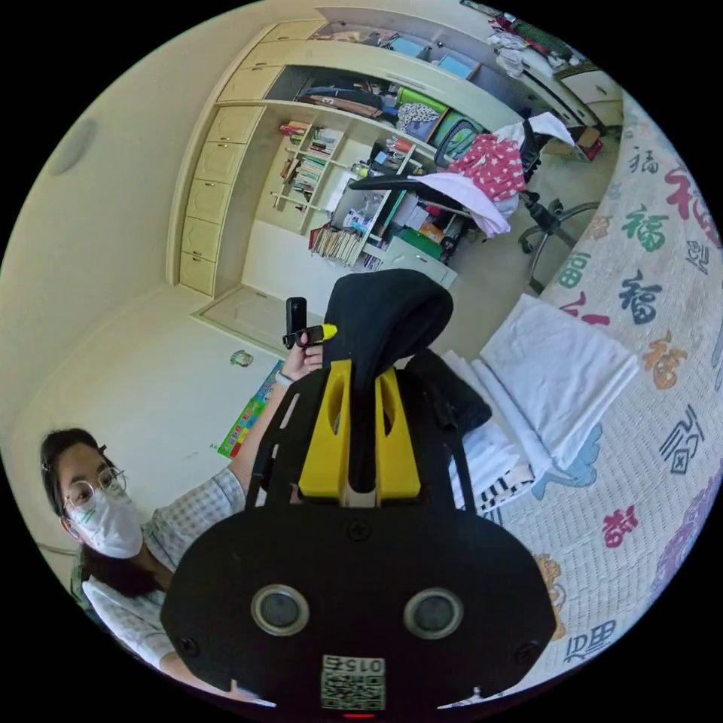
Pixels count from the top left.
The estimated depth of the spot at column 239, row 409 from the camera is 139.8 cm.
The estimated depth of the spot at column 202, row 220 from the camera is 139.8 cm.
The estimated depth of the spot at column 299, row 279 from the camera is 232.1 cm.
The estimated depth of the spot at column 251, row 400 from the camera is 149.3 cm.
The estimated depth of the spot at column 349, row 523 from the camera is 4.6 cm.
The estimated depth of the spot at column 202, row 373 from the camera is 140.3 cm.
